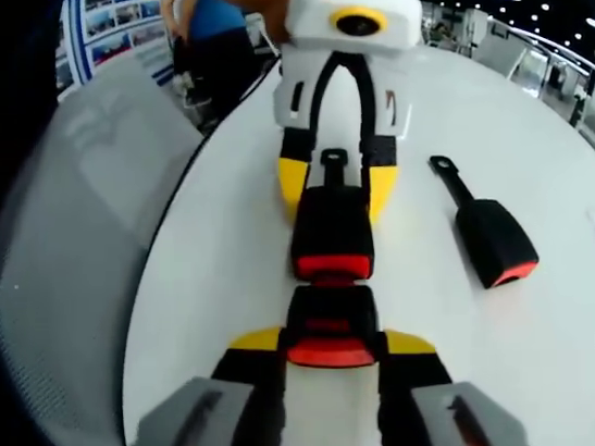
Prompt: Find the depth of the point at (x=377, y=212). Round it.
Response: 16 cm.

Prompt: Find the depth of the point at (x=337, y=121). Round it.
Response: 28 cm.

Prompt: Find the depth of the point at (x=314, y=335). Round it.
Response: 10 cm.

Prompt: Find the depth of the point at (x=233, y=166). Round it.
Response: 25 cm.

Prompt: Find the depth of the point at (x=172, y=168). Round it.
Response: 26 cm.

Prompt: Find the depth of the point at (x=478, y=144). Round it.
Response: 23 cm.

